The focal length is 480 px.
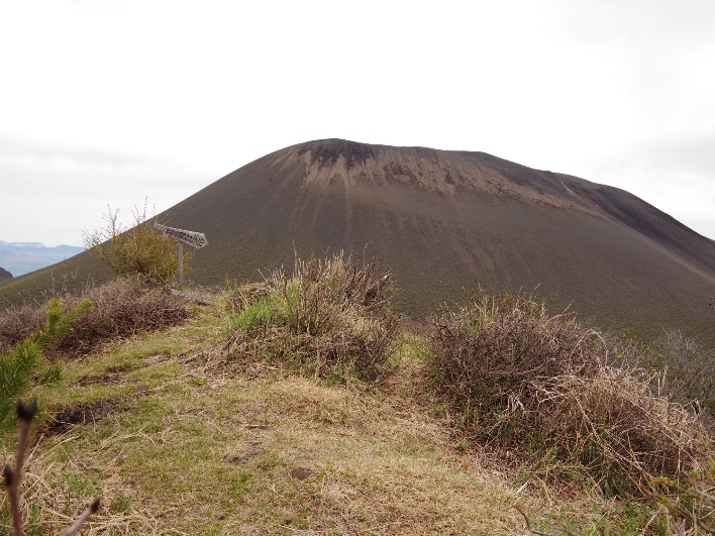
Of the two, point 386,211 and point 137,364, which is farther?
point 386,211

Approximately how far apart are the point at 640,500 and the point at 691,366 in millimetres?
23972

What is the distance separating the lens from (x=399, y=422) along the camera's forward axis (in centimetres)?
501

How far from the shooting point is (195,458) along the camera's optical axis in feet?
12.1

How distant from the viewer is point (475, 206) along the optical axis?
73.1 meters

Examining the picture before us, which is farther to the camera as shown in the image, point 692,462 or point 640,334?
point 640,334

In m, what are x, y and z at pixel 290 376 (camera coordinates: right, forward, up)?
(-0.76, 5.46, -1.22)

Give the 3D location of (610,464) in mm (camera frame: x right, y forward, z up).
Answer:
(2290, 4455, -1784)

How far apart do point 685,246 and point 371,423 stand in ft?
306

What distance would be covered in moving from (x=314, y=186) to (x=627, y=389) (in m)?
70.8

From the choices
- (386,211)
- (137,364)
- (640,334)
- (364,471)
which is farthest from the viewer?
(386,211)

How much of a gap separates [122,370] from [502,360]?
176 inches

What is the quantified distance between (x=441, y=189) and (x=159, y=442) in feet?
247

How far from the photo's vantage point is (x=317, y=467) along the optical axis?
358 centimetres

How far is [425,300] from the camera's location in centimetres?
4888

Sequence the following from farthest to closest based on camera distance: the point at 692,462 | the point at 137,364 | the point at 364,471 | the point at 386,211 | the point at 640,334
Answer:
the point at 386,211 → the point at 640,334 → the point at 137,364 → the point at 692,462 → the point at 364,471

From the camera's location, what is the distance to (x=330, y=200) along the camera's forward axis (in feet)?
230

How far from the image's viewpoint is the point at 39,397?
10.9 feet

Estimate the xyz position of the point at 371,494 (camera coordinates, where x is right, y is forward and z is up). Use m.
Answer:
(0.09, 3.33, -1.55)

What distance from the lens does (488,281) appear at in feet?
184

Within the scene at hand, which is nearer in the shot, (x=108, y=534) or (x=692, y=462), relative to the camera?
(x=108, y=534)

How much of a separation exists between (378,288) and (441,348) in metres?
2.70

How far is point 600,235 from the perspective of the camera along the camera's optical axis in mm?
69774
